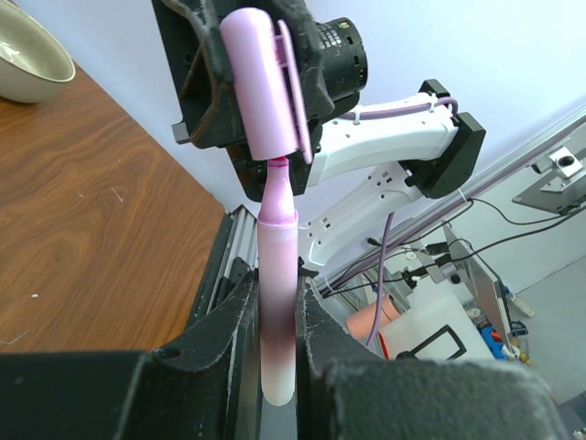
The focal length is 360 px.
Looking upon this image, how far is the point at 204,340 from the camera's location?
80 millimetres

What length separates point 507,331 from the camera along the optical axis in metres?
0.719

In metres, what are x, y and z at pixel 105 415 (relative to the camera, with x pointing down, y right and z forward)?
(0.017, -0.017, 0.032)

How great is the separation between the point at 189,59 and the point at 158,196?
47.6 cm

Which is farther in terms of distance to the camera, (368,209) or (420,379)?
(368,209)

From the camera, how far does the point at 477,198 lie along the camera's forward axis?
2.624 ft

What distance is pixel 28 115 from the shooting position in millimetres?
468

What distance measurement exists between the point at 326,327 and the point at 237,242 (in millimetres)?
657

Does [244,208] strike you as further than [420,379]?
Yes

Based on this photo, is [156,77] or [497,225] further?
[497,225]

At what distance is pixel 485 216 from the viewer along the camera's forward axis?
2475 millimetres

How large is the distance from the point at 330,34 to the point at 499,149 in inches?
26.58

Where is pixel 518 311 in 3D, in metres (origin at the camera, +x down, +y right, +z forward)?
(0.677, 1.689, 2.714)

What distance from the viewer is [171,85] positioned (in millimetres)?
721

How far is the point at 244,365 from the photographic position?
0.278 feet

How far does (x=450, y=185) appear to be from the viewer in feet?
1.509

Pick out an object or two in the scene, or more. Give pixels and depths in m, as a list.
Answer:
- cap (265, 87): 0.099 m
- pen (277, 275): 0.126 m

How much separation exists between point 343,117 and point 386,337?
282.7 cm
